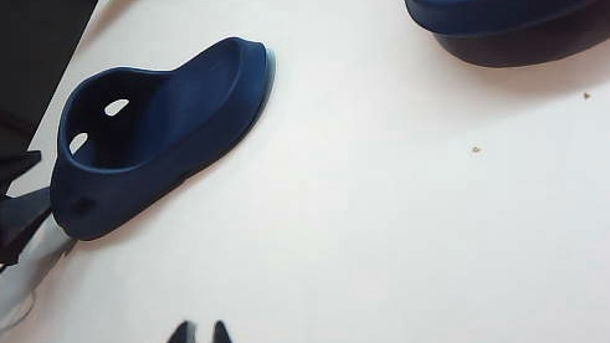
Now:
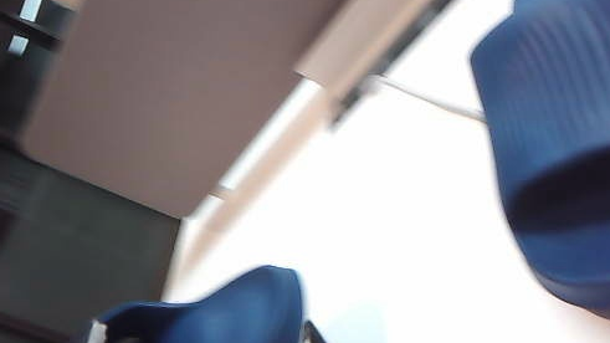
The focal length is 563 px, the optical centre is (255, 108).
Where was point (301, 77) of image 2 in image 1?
out of view
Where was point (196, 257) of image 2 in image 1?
[105, 24]
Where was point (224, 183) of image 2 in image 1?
out of view
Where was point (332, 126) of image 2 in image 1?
out of view
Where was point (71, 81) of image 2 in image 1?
out of view
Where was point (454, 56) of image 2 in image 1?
out of view
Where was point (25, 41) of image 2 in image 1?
out of view
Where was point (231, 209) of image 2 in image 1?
out of view
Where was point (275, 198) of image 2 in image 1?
out of view
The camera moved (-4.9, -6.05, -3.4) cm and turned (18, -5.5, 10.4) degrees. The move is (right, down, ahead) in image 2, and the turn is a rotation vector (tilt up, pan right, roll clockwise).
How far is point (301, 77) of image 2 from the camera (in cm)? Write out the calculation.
In image 1: out of view, so can't triangulate
Depth by eye ≈ 78.3 cm
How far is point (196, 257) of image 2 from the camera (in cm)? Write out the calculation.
In image 1: (105, 24)
Lens distortion: small
Without the rotation = (105, 24) rotated by (-18, 5.5, -10.4) degrees = (164, 225)
Parallax in x = 164 - 196 = -32 px
Pixels from centre = 164 - 255 = -91 px
Depth = (focal length × move right - pixels from centre × move ahead) / parallax = (563 × (-4.9) - (-91) × (-3.4)) / (-32) = (-2758.7 - 309.4) / (-32) = -3068.1 / (-32) = 95.9 cm
